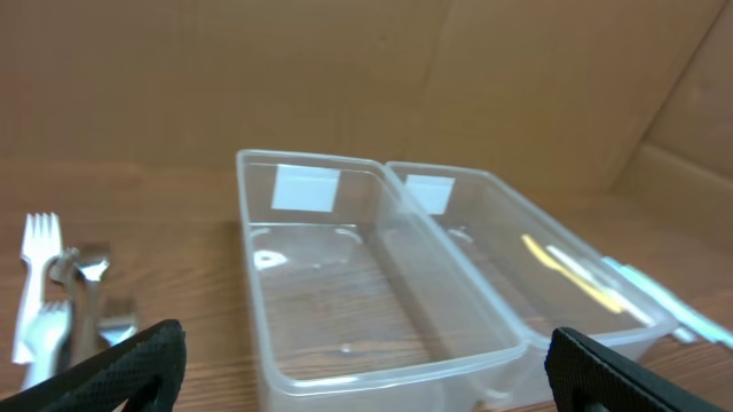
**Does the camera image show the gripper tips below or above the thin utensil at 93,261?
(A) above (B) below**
(B)

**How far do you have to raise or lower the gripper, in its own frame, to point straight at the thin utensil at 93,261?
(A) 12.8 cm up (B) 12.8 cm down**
(B)

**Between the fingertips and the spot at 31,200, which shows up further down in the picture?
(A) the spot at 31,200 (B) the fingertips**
(B)

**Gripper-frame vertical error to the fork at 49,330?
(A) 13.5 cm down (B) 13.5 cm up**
(A)

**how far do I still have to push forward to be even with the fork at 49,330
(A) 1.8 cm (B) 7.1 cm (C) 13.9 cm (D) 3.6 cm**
(C)

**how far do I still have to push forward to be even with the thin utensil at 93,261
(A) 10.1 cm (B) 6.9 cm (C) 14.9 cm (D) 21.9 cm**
(D)

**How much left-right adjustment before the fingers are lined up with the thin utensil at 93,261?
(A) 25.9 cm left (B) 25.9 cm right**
(A)

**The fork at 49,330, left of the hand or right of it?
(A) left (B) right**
(A)

